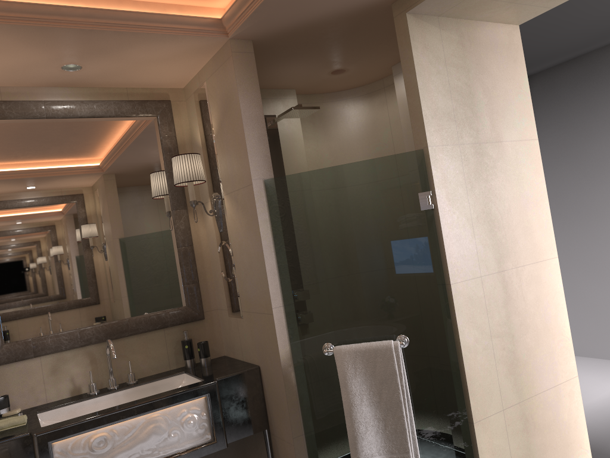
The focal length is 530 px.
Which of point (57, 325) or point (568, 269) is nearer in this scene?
point (57, 325)

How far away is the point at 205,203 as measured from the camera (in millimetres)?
3146

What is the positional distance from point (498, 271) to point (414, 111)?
87cm

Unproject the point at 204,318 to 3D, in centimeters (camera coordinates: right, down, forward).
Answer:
(-59, 53, 313)

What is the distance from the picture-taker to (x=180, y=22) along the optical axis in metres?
2.42

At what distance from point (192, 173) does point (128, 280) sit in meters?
0.70

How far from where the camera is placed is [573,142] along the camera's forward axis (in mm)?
4671

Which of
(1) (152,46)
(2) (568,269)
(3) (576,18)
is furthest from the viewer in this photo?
(2) (568,269)

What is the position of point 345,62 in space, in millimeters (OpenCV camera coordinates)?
(246, -1017, 3226)

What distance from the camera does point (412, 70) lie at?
7.95ft

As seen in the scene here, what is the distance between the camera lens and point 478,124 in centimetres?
259

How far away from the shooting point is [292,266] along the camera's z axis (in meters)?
5.41

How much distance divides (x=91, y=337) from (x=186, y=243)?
2.36 ft

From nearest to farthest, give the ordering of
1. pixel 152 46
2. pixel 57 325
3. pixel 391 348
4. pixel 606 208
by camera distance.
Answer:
pixel 391 348 < pixel 152 46 < pixel 57 325 < pixel 606 208

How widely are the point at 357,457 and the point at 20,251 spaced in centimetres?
193

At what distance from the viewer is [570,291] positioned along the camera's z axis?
16.0 ft

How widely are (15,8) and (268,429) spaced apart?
7.35 feet

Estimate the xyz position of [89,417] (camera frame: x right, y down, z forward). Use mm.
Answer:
(-942, 820, 2304)

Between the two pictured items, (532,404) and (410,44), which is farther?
(532,404)

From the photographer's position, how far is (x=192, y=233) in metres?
3.16

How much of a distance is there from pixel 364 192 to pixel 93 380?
3.80 m

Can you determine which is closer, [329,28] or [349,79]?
[329,28]

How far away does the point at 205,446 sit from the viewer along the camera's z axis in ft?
8.31
